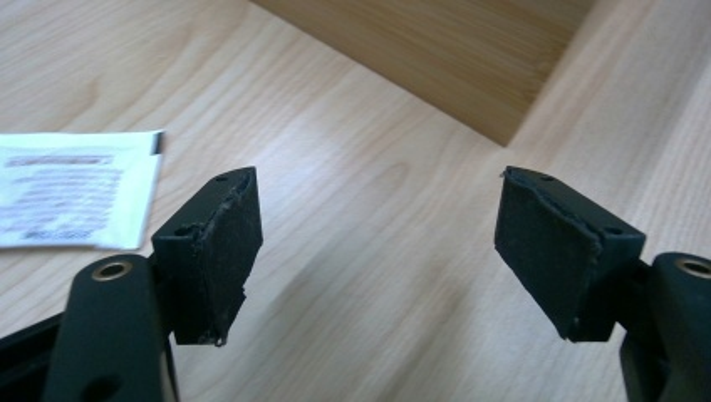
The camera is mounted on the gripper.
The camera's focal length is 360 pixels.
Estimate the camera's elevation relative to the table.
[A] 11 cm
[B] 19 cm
A
